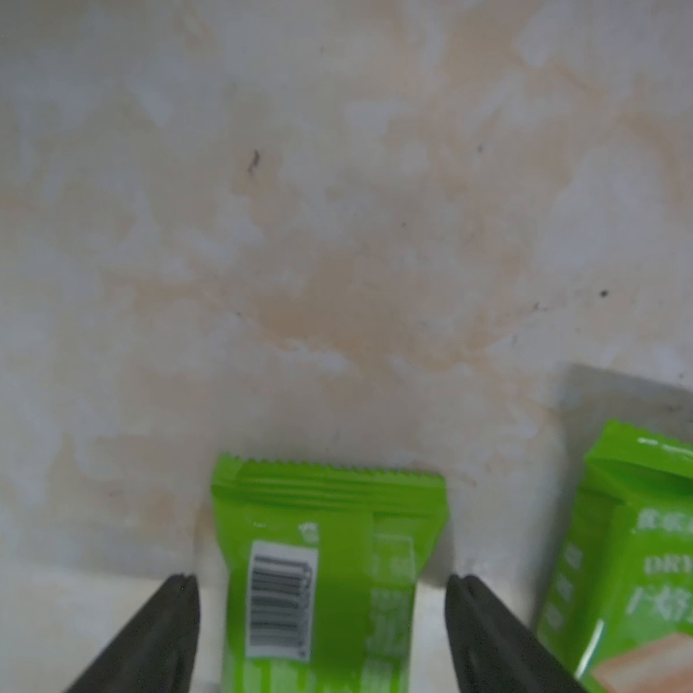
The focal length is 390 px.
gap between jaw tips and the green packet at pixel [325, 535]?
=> Distance from the claw tips to the green packet at pixel [325, 535] is estimated at 1.9 cm.
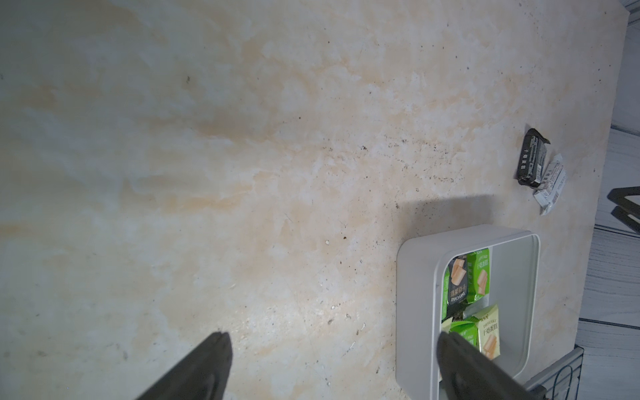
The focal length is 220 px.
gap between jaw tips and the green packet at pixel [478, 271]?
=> Distance from the claw tips to the green packet at pixel [478, 271] is estimated at 28.3 cm.
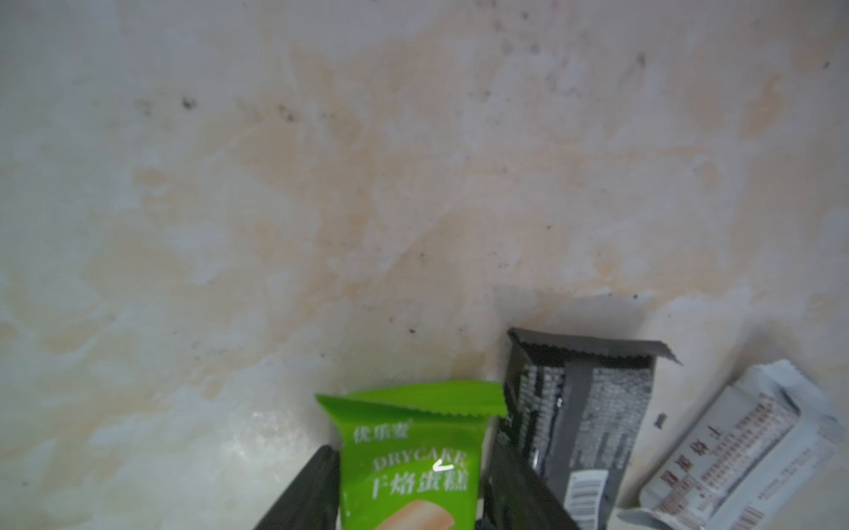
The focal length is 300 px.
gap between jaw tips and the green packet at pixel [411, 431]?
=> Distance from the claw tips to the green packet at pixel [411, 431] is estimated at 1.5 cm.
